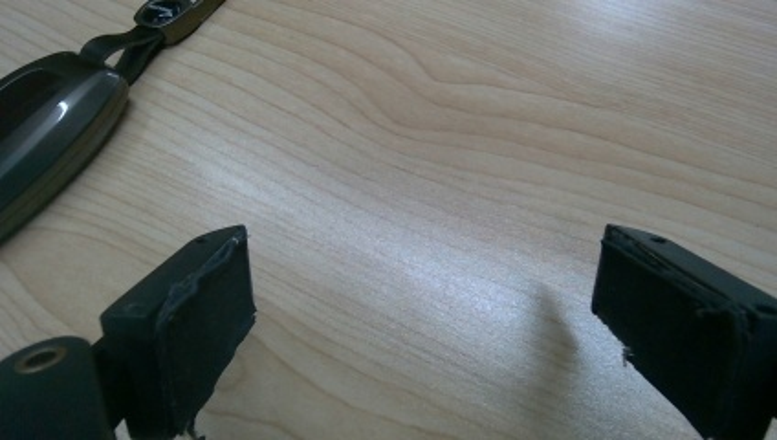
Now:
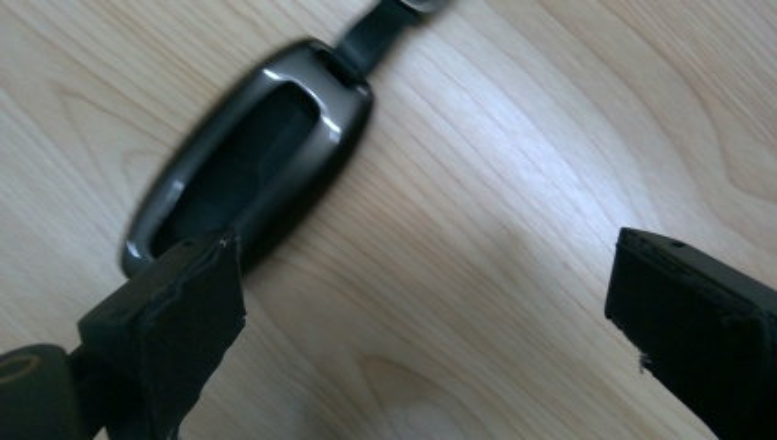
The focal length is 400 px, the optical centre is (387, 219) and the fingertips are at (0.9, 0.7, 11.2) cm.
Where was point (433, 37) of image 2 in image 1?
[184, 51]
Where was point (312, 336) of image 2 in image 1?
[67, 292]
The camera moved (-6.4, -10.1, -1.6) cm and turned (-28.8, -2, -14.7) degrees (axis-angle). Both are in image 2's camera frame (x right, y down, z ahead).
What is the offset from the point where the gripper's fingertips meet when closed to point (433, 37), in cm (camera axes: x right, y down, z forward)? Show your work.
Same point in image 1: (184, 51)
Lens distortion: small
Corrected for the turn = (184, 51) rotated by (28.8, 2, 14.7) degrees = (207, -360)
Shift in y = -360 − 37 = -397 px
Pixels from centre = -360 − 219 = -579 px
Depth = (focal length × move down − pixels from centre × move ahead) / shift = (400 × (-10.1) − (-579) × (-1.6)) / (-397) = (-4040 − 926.4) / (-397) = -4966.4 / (-397) = 12.5 cm
Right of the camera = (x − centre x) × depth / focal length = (433 − 387) × 12.5 / 400 = 1.4 cm
Down from the camera = (y − centre y) × depth / focal length = (37 − 219) × 12.5 / 400 = -5.7 cm
Offset = (right, down, depth) − fingertips = (1.4, -5.7, 12.5) − (0.9, 0.7, 11.2) = (0.5, -6.4, 1.3) cm
Would closing now pinch that exact spot? no
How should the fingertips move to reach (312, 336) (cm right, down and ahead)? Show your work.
Same point in image 1: (67, 292)
Lens distortion: small
Corrected for the turn = (67, 292) rotated by (28.8, 2, 14.7) degrees = (80, -2)
Shift in y = -2 − 336 = -338 px
Pixels from centre = -2 − 219 = -221 px
Depth = (focal length × move down − pixels from centre × move ahead) / shift = (400 × (-10.1) − (-221) × (-1.6)) / (-338) = (-4040 − 353.6) / (-338) = -4393.6 / (-338) = 13.0 cm
Right of the camera = (x − centre x) × depth / focal length = (312 − 387) × 13.0 / 400 = -2.4 cm
Down from the camera = (y − centre y) × depth / focal length = (336 − 219) × 13.0 / 400 = 3.8 cm
Offset = (right, down, depth) − fingertips = (-2.4, 3.8, 13.0) − (0.9, 0.7, 11.2) = (-3.3, 3.1, 1.8) cm
Would closing now pinch that exact spot? no
